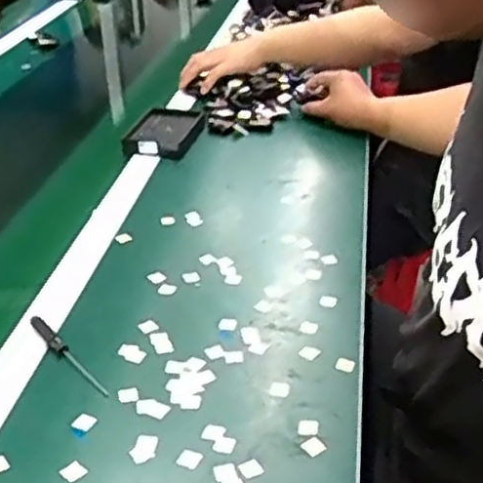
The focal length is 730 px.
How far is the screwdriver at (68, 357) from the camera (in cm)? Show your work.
Opposite edges: (34, 316), (104, 397)
True size parallel to the image plane ≈ 10.0 cm
Apparent size = √((104 − 34)² + (397 − 316)²) = 107 px
Distance from the camera = focal length × true size / apparent size = 730 × 10.0 / 107 = 68.2 cm
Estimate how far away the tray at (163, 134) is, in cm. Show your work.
Opposite edges: (122, 151), (204, 116)
True size parallel to the image plane ≈ 13.7 cm
Apparent size = √((204 − 122)² + (151 − 116)²) = 89 px
Distance from the camera = focal length × true size / apparent size = 730 × 13.7 / 89 = 112.4 cm
